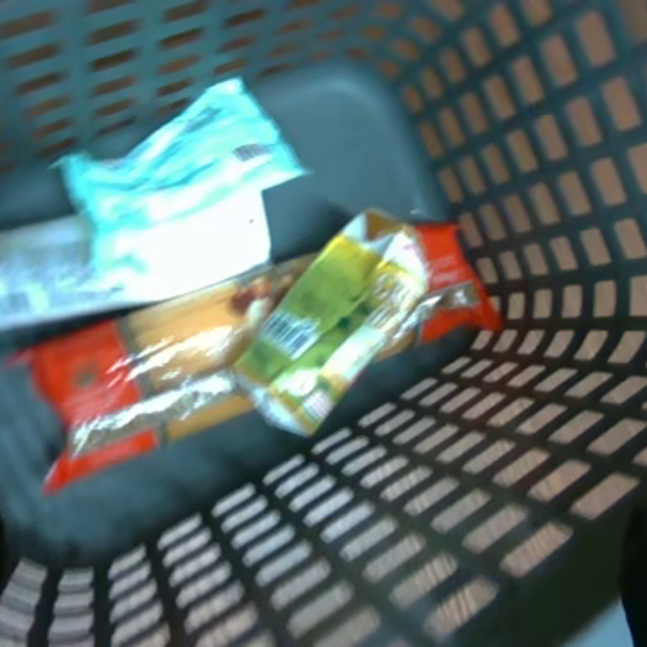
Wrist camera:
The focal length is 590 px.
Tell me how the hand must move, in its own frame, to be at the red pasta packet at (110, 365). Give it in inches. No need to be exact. 4 inches left; 4 inches down; 8 inches forward
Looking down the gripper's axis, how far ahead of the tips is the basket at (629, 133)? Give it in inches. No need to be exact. Approximately 9 inches
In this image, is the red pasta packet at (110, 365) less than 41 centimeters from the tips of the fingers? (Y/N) Y
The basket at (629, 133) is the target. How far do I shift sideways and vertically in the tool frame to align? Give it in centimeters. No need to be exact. 16 centimeters right; 3 centimeters up
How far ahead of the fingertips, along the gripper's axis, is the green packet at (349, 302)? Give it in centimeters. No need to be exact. Approximately 24 centimeters
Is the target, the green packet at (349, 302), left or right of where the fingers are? Right
